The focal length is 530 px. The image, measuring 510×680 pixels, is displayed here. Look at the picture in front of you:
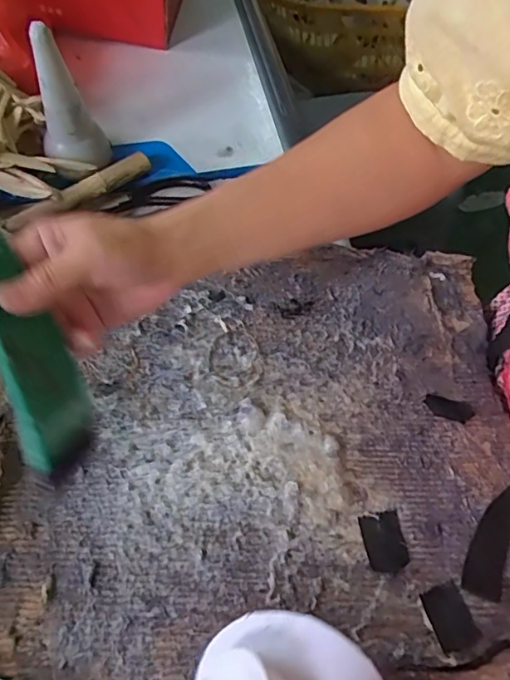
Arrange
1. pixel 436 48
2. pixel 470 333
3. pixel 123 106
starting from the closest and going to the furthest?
pixel 436 48, pixel 470 333, pixel 123 106

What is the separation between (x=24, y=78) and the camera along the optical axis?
0.569m

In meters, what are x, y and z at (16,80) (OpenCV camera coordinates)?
(-0.257, -0.279, 0.565)

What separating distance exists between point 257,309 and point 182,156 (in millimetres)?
222

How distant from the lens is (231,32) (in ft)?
2.271

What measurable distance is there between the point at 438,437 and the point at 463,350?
86 mm

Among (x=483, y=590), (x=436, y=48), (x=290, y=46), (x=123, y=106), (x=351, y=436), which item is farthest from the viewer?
(x=290, y=46)

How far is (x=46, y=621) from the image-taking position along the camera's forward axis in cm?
34.6

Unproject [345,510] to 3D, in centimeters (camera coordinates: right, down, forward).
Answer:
(6.7, 12.6, 39.0)

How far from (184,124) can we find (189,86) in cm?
8.0

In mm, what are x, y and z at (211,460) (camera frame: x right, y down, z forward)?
(-33, 93, 402)

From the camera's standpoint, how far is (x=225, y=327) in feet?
1.504

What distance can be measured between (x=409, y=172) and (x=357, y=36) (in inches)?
53.17

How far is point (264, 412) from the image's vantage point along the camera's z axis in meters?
0.425

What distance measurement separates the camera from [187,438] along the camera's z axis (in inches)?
16.16

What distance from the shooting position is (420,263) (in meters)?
0.494

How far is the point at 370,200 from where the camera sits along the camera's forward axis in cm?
33.2

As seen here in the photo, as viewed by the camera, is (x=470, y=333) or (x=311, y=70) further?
(x=311, y=70)

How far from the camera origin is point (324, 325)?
1.530 feet

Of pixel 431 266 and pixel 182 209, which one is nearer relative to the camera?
pixel 182 209

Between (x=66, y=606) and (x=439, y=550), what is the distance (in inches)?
10.29

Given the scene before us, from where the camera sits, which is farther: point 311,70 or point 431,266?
point 311,70

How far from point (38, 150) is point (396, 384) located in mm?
469
